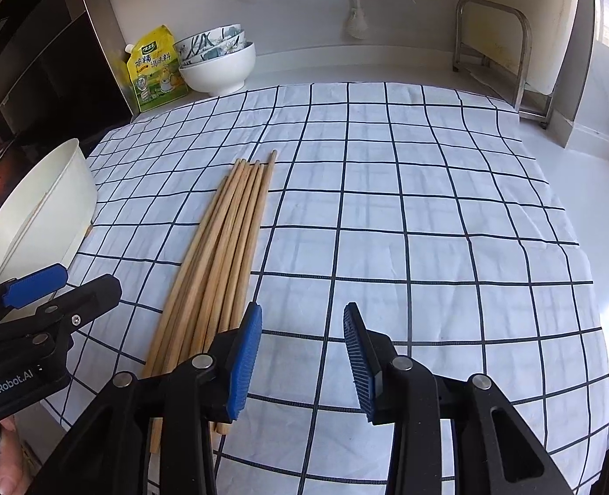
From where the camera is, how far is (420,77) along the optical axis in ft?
1.172

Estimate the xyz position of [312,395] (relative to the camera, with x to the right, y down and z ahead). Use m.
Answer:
(0.004, 0.077, 0.124)

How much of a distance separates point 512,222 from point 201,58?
440mm

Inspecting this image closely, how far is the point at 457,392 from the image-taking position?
0.066 meters

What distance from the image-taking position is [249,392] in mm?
129

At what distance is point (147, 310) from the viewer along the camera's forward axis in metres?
0.166

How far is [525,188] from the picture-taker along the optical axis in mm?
182

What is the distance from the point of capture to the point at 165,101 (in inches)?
17.44

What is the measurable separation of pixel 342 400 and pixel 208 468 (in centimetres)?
9.4

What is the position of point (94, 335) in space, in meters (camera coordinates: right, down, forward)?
(-0.168, 0.070, 0.158)

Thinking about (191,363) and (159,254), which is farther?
(159,254)

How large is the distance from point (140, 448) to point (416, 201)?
0.214m

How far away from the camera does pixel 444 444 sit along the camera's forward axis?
96 millimetres

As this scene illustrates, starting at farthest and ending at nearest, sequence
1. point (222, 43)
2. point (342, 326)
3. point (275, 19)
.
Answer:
point (275, 19), point (222, 43), point (342, 326)

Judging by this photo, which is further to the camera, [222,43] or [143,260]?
[222,43]

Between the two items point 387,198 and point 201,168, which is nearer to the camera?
point 387,198

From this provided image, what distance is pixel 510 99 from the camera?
252 millimetres

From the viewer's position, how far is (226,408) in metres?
0.063

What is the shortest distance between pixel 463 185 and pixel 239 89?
0.389 metres

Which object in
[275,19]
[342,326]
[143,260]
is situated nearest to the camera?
[342,326]

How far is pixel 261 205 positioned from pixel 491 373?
197mm

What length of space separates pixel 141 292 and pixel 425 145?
0.929ft

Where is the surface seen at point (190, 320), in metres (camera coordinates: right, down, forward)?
(-0.070, 0.045, 0.151)
